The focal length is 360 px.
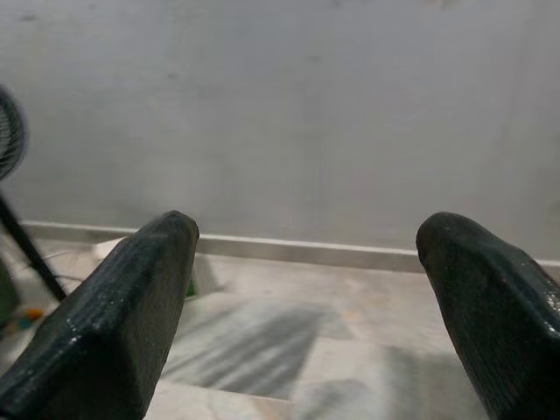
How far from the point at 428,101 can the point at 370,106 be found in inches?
5.57

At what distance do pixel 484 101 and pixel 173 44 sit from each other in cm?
80.4

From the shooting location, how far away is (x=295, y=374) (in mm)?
928

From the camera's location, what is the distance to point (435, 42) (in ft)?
2.75

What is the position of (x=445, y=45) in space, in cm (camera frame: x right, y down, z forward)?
(39.6, -36.8, 83.6)

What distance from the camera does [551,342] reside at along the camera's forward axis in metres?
0.06

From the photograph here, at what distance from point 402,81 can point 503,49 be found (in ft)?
0.75

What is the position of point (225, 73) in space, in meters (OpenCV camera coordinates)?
(-0.141, -0.344, 0.954)

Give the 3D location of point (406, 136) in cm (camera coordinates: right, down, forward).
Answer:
(34.2, -17.2, 94.4)

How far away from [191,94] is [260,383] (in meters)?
0.81

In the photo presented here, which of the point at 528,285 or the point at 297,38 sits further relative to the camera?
the point at 297,38

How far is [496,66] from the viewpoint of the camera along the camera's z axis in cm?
83.7

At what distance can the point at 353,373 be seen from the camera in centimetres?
92.0

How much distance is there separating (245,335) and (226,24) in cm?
84.8

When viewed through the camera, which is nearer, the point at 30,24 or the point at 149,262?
the point at 149,262

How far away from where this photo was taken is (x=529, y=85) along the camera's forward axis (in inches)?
33.05

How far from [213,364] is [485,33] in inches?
42.20

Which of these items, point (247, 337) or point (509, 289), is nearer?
point (509, 289)

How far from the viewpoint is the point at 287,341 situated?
1007 mm

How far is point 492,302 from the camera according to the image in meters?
0.07

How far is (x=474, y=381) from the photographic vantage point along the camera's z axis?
74mm
